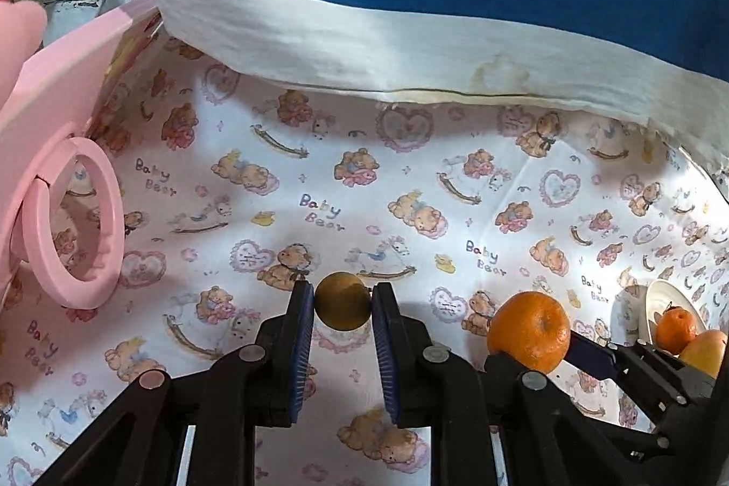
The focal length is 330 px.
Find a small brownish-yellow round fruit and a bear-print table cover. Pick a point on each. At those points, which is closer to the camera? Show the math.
Small brownish-yellow round fruit: at (342, 301), depth ≈ 11.4 cm
Bear-print table cover: at (393, 195), depth ≈ 23.9 cm
Comparison: 11.4 < 23.9
Answer: small brownish-yellow round fruit
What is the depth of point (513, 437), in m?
0.055
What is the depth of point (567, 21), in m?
0.110
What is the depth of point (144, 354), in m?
0.141
